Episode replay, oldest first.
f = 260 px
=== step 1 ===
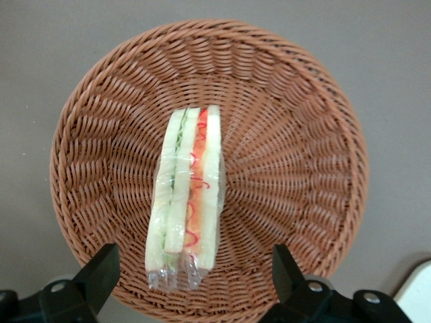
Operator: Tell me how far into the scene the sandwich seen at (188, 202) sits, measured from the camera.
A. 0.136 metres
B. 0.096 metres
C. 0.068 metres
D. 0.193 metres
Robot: D. 0.193 metres
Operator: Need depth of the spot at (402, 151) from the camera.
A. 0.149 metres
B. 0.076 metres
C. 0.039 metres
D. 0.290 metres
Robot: D. 0.290 metres
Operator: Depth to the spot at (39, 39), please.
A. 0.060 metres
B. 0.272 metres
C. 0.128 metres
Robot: B. 0.272 metres
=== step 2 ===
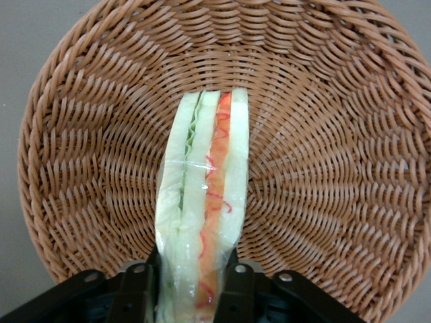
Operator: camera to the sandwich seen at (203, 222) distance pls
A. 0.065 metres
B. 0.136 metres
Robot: B. 0.136 metres
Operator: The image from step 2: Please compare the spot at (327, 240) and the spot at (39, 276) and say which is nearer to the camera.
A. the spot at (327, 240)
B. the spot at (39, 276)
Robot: A. the spot at (327, 240)
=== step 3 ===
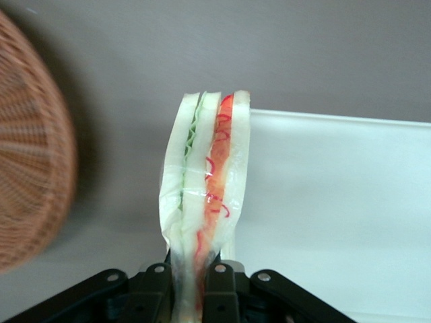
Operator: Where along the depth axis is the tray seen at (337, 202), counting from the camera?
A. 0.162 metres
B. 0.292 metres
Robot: B. 0.292 metres
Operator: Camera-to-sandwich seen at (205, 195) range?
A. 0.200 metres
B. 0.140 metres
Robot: B. 0.140 metres
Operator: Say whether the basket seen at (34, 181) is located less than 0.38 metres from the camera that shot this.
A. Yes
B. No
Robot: A. Yes
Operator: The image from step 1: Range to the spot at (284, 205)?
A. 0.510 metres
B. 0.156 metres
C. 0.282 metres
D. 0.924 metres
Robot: C. 0.282 metres
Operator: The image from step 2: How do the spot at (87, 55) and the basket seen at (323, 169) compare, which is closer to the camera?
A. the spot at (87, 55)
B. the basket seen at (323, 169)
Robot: A. the spot at (87, 55)
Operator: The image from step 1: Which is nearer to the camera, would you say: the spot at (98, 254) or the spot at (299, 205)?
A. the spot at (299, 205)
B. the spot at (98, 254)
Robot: B. the spot at (98, 254)
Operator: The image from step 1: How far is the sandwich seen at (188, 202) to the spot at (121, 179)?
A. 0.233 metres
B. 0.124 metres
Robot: B. 0.124 metres
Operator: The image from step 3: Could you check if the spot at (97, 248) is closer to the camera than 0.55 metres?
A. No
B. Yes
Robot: B. Yes
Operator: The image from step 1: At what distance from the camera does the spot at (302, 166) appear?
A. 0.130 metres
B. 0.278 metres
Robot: B. 0.278 metres
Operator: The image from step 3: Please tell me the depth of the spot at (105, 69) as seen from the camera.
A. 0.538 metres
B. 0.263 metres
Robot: B. 0.263 metres
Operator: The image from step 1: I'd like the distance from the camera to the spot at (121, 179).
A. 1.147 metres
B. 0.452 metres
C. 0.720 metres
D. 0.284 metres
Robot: D. 0.284 metres
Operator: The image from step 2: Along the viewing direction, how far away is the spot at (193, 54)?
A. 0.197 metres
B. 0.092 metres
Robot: A. 0.197 metres
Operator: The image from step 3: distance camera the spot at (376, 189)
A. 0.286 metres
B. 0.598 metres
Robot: A. 0.286 metres
